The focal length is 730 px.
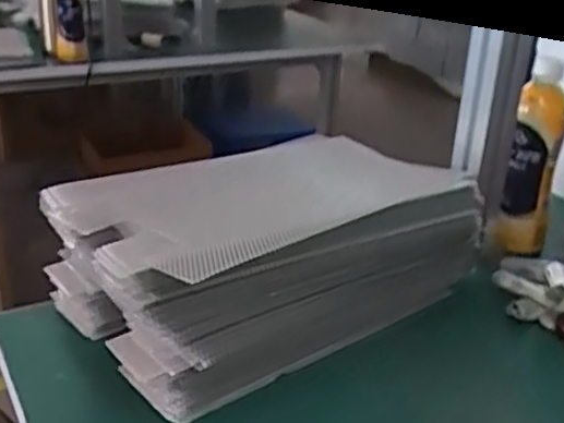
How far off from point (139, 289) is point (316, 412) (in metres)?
0.20

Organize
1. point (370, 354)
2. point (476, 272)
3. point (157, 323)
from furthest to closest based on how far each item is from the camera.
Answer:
point (476, 272) > point (370, 354) > point (157, 323)

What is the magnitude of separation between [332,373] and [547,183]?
364 millimetres

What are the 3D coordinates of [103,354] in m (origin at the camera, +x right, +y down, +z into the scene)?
(-0.147, 0.117, 0.593)

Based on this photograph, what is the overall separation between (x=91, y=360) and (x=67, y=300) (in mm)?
75

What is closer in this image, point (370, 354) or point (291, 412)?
point (291, 412)

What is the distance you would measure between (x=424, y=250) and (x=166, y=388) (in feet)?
0.90

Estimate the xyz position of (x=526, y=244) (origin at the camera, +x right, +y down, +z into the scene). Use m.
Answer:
(0.281, 0.038, 0.845)

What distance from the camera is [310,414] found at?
24.23 inches

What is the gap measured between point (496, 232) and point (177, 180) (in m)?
0.36

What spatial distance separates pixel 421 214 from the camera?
656 mm

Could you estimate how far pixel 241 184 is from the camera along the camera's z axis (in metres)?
0.71

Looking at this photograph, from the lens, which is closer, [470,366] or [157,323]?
[157,323]

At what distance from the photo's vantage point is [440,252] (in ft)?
2.27

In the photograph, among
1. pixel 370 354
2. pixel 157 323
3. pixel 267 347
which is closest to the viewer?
pixel 157 323

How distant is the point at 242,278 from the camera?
562mm

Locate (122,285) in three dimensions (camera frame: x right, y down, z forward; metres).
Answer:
(-0.113, 0.052, 0.516)

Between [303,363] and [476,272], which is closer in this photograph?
[303,363]

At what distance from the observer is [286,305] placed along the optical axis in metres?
0.60

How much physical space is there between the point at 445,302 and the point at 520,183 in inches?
6.74

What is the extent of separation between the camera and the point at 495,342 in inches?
27.74

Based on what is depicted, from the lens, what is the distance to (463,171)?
0.76 meters

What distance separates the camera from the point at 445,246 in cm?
69.2
